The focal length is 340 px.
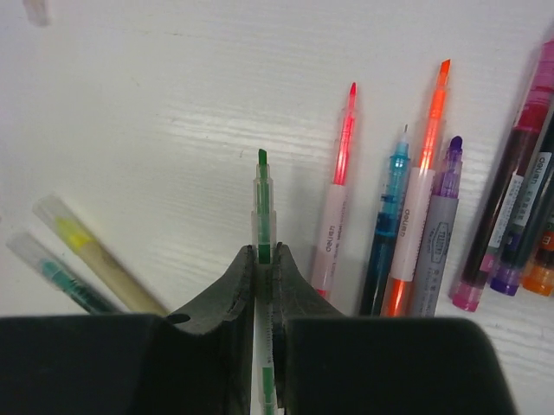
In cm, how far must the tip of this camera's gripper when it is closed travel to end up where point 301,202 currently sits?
3.1

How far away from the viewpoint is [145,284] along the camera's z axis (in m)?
0.188

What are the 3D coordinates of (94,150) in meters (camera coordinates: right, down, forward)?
(-0.104, -0.034, 0.192)

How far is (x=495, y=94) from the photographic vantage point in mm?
139

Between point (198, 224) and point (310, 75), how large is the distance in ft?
0.301

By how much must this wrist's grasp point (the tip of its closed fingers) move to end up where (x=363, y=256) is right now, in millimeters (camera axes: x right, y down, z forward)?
(44, 2, 8)

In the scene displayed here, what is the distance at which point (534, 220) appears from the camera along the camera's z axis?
13.2 cm

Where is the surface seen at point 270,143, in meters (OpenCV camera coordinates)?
(-0.004, -0.032, 0.165)

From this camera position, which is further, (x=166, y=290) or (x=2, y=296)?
(x=2, y=296)

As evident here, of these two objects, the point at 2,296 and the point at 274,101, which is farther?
the point at 2,296

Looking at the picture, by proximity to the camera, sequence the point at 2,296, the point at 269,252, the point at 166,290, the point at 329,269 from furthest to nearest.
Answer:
the point at 2,296 → the point at 166,290 → the point at 329,269 → the point at 269,252

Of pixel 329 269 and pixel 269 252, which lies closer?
pixel 269 252

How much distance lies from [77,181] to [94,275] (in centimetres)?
5.6

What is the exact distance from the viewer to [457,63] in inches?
5.57

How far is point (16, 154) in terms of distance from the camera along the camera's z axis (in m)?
0.207

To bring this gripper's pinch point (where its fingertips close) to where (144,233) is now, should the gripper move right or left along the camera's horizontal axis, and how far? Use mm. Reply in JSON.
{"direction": "left", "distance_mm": 68}

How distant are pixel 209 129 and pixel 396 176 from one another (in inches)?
3.69

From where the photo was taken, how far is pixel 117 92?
0.608ft

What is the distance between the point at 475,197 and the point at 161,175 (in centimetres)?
15.1

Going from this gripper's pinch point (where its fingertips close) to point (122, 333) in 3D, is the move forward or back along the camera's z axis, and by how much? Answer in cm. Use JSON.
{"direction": "back", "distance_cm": 11.5}

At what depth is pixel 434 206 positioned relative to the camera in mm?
142

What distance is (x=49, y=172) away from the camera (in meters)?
0.201

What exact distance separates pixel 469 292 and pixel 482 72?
9.2cm

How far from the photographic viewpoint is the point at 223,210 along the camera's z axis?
0.173 m

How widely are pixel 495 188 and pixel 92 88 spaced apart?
20.8cm

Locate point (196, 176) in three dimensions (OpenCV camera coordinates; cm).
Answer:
(-4.2, -1.7, 17.6)

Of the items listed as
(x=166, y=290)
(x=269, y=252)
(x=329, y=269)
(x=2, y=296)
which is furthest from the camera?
(x=2, y=296)
